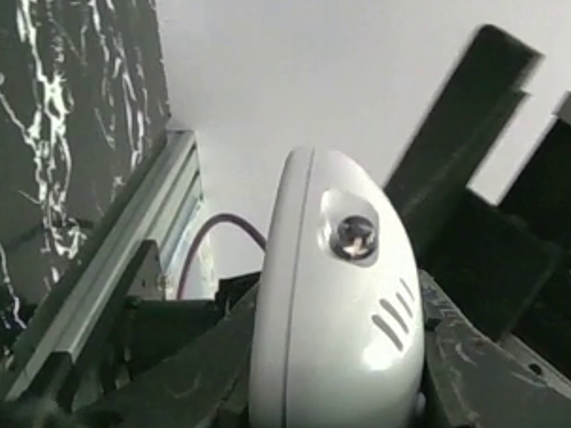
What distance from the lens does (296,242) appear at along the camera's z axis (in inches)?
3.39

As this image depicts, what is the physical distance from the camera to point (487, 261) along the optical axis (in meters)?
0.23

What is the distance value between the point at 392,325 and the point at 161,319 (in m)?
0.44

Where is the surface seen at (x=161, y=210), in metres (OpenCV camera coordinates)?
(-0.105, -0.004, 0.645)

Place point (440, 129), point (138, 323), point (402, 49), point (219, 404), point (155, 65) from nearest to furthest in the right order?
point (219, 404)
point (440, 129)
point (138, 323)
point (155, 65)
point (402, 49)

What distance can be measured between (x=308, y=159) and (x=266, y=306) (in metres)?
0.03

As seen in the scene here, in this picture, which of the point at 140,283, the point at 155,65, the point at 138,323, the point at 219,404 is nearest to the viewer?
the point at 219,404

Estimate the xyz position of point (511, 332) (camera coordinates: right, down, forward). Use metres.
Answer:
(0.078, 0.041, 0.249)

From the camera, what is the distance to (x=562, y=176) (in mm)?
234

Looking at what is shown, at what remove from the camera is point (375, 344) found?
0.08 meters

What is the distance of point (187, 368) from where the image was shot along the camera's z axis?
93 mm

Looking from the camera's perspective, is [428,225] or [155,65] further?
[155,65]

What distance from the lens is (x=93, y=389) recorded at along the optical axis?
465 millimetres

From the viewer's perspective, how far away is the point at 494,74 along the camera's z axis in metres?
0.22

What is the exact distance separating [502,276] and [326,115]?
53.2 centimetres

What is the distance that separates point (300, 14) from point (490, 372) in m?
0.65

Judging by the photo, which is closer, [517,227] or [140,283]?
[517,227]

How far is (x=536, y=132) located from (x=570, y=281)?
0.55 m

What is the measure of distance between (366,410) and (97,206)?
44.4 cm

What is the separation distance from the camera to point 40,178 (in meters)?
0.42

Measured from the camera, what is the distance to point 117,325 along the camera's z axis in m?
0.51

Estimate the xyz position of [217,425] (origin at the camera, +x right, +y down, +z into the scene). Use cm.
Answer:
(-0.6, 2.1, 7.3)

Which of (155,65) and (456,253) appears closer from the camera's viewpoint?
(456,253)
